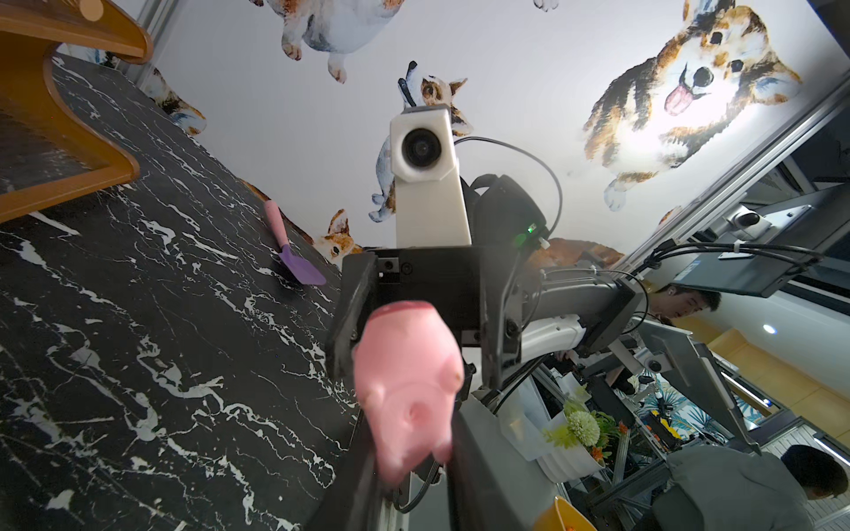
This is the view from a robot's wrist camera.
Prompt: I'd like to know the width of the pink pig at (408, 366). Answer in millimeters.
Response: 25 mm

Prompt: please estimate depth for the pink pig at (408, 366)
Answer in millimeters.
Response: 69 mm

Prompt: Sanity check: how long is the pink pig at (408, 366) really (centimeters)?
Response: 3.6 cm

